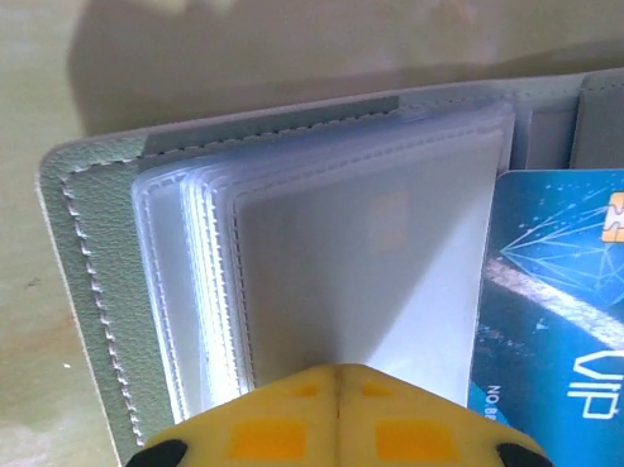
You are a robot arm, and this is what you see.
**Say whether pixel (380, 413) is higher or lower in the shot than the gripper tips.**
lower

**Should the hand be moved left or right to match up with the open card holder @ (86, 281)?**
left

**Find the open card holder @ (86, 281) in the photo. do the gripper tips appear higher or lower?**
lower

